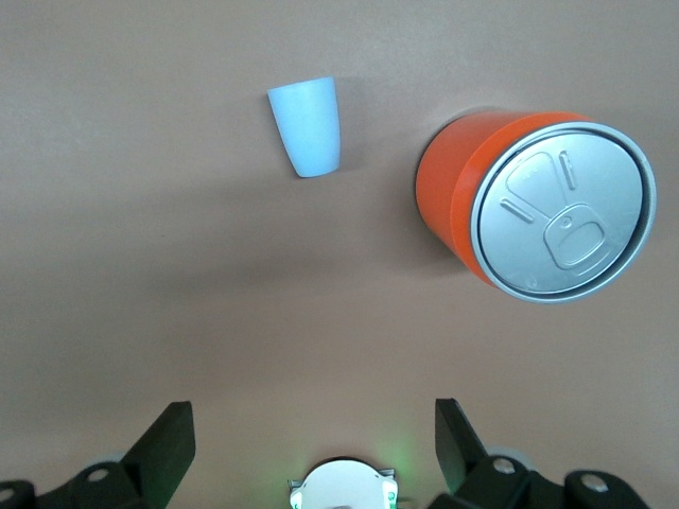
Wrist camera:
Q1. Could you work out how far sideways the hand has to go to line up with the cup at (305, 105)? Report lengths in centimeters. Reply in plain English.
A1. The lateral move that lines the hand up with the cup at (305, 105) is 2.7cm to the left.

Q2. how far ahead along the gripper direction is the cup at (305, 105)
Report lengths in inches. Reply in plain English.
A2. To be level with the cup at (305, 105), the gripper must still advance 12.2in.

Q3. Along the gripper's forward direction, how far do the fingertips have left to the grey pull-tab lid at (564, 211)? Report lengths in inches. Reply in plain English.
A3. For the fingertips to be even with the grey pull-tab lid at (564, 211), the arm must advance 7.9in.

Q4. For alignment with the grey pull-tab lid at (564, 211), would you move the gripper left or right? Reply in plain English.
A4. In the photo, the grey pull-tab lid at (564, 211) is found to the right of the gripper.

